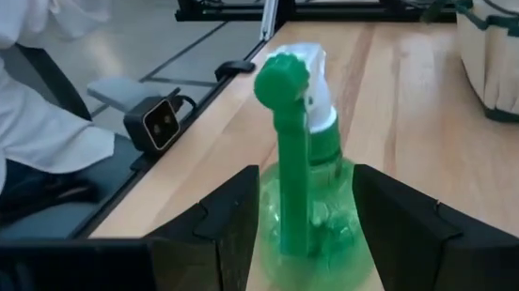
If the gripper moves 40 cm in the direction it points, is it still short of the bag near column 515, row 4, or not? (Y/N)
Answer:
N
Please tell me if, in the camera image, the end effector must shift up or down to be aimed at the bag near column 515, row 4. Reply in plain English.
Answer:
Looks like up.
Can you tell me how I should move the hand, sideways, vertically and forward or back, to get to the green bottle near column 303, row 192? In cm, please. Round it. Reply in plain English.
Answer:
Approximately 0 cm left, 1 cm down and 0 cm forward.
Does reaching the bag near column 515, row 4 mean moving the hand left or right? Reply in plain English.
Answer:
The bag near column 515, row 4? right.
